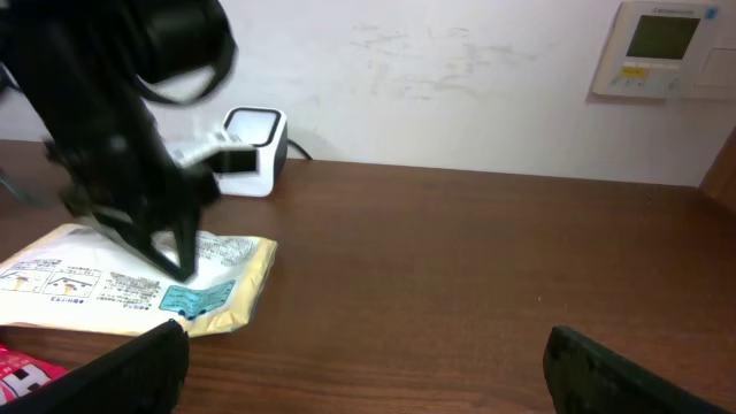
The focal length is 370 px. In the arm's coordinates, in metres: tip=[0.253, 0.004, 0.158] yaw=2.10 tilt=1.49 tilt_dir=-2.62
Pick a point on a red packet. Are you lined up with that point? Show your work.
Red packet: at (27, 373)
Where the gripper would land if lowered vertically: below the image
Offset right in the image: about -0.210 m
Offset up in the image: about 0.088 m
Image right, in the arm's axes = (cos(yaw), sin(yaw)) = (cos(2.10), sin(2.10)) = (-0.505, 0.863)
Image up, in the arm's axes = (-sin(yaw), cos(yaw)) = (-0.863, -0.505)
Move = offset right * image right + offset up * image up = -0.210 * (-0.505, 0.863) + 0.088 * (-0.863, -0.505) = (0.030, -0.226) m
Goal = tip + move = (0.253, 0.004) + (0.030, -0.226) = (0.283, -0.222) m
Distance to move = sqrt(0.030^2 + (-0.226)^2) = 0.228 m
Lined up (within 0.02 m)? 0.228 >= 0.02, so no
